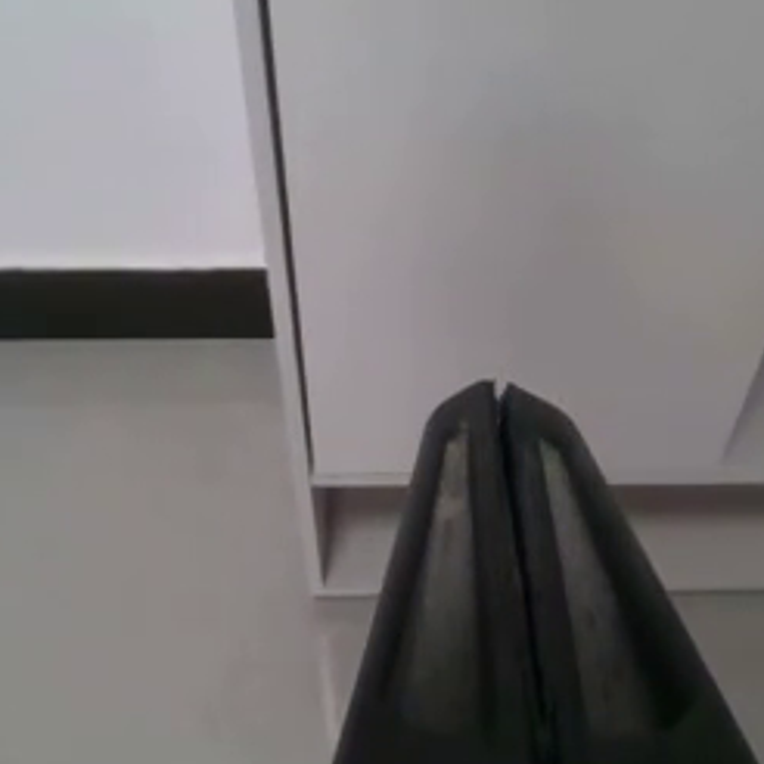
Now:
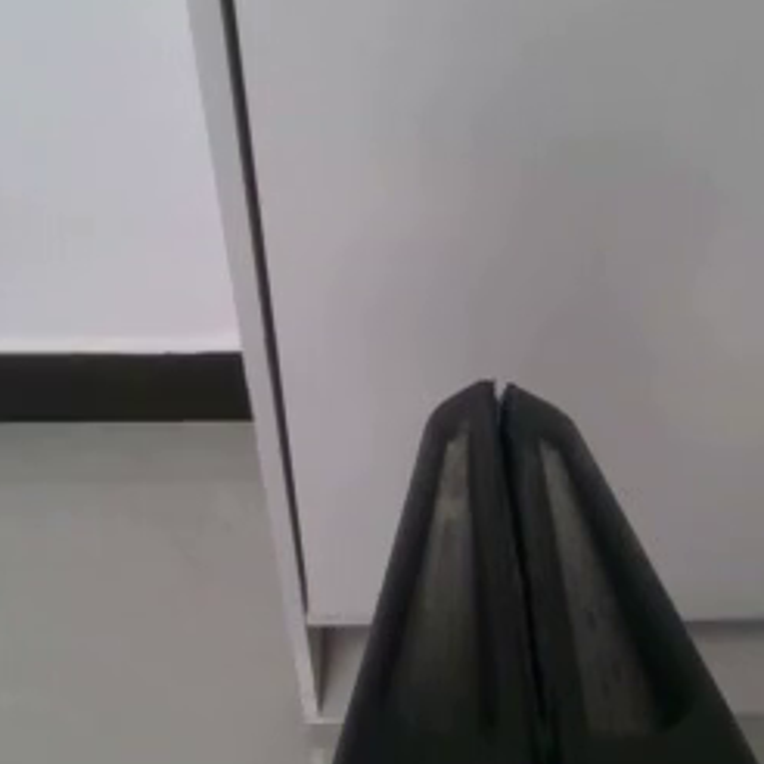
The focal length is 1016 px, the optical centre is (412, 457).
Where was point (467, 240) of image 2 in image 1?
[454, 91]
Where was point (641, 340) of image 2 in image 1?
[604, 189]
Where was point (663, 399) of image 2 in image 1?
[625, 248]
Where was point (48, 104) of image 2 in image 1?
[76, 26]
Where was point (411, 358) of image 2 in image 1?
[407, 206]
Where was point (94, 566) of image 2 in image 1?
[115, 464]
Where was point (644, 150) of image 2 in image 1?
[601, 6]
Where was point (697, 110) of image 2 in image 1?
out of view
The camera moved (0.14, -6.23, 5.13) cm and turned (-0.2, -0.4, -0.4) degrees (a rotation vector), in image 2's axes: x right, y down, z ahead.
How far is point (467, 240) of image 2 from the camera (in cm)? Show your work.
Match in image 1: (454, 91)
Lens distortion: small
Without the rotation = (454, 91) rotated by (0.2, 0.4, 0.4) degrees = (464, 87)
Shift in y = 87 - 240 = -153 px
Pixels from centre = 87 - 457 = -370 px
Depth = (focal length * move down - pixels from centre * move ahead) / shift = (1016 * (-6.23) - (-370) * 5.13) / (-153) = (-6329.68 - (-1898.1)) / (-153) = -4431.58 / (-153) = 29.0 cm
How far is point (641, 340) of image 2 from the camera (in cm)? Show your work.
Match in image 1: (604, 189)
Lens distortion: small
Without the rotation = (604, 189) rotated by (0.2, 0.4, 0.4) degrees = (613, 186)
Shift in y = 186 - 340 = -154 px
Pixels from centre = 186 - 457 = -271 px
Depth = (focal length * move down - pixels from centre * move ahead) / shift = (1016 * (-6.23) - (-271) * 5.13) / (-154) = (-6329.68 - (-1390.23)) / (-154) = -4939.45 / (-154) = 32.1 cm
